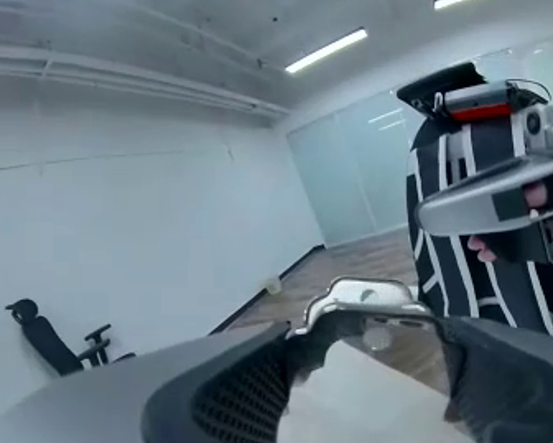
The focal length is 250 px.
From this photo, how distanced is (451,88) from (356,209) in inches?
186.63

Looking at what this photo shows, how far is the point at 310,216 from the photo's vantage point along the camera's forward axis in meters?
5.49

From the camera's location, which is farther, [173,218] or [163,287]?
[173,218]

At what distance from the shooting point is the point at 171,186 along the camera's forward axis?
121.37 inches

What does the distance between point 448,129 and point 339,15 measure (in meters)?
4.71

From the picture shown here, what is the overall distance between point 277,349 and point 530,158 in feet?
0.67

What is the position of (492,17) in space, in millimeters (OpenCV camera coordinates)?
(3472, -3737, 2410)

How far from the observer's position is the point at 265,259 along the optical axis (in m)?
4.05

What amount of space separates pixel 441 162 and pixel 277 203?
440.7cm

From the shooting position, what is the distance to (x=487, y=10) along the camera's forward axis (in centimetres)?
241.9

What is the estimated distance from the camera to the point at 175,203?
10.096 ft

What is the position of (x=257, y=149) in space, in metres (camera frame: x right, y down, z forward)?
(-0.384, -1.327, 4.652)

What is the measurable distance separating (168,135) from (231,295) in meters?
2.16

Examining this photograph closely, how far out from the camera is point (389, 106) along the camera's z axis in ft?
13.01

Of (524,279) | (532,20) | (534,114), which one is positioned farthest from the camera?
(532,20)

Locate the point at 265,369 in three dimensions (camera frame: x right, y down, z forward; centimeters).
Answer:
(-0.6, 4.9, 8.0)

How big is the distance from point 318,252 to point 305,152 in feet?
6.98

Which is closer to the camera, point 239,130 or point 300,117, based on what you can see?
point 239,130

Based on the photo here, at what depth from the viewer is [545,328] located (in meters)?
0.17

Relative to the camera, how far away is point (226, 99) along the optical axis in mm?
3831

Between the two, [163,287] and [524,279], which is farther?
[163,287]

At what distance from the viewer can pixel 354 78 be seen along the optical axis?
4219 millimetres

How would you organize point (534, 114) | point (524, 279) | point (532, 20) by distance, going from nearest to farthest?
point (534, 114) → point (524, 279) → point (532, 20)
